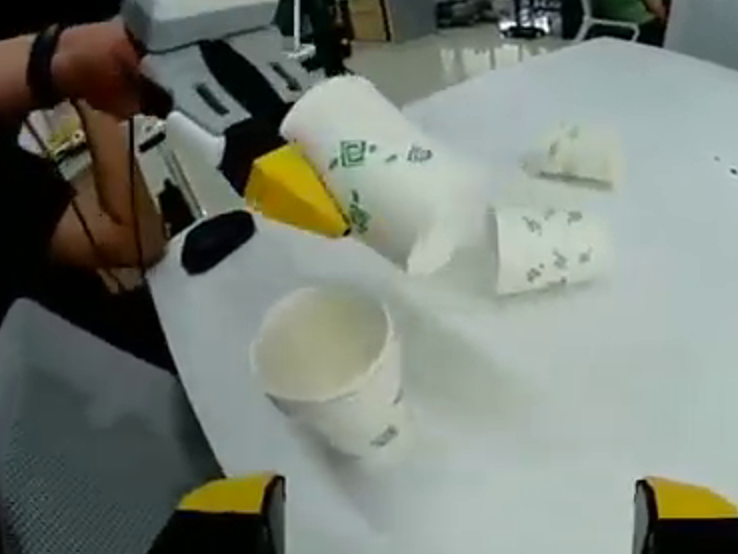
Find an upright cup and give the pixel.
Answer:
[333, 367]

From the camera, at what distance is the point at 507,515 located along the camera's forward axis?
7.93 inches

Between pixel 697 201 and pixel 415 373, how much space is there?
35.0 cm

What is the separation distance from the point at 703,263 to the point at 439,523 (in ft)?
1.006

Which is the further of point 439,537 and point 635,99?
point 635,99

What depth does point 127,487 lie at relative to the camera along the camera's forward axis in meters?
0.235

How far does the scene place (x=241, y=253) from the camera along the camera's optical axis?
1.542ft

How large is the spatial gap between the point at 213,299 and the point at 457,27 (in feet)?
17.767

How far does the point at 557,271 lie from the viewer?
276 mm

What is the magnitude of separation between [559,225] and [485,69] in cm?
335.7

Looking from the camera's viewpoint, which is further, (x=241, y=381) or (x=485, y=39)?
(x=485, y=39)

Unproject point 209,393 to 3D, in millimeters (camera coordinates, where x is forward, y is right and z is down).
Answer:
(329, -138, 95)

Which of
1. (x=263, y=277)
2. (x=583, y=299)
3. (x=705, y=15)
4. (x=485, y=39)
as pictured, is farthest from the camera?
(x=485, y=39)

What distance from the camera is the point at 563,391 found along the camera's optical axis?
0.247 m

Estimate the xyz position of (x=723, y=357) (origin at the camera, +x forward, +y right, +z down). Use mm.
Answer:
(218, 248, 59)

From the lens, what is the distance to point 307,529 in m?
0.226

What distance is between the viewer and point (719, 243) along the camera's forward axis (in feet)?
0.959

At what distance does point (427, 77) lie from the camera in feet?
10.359
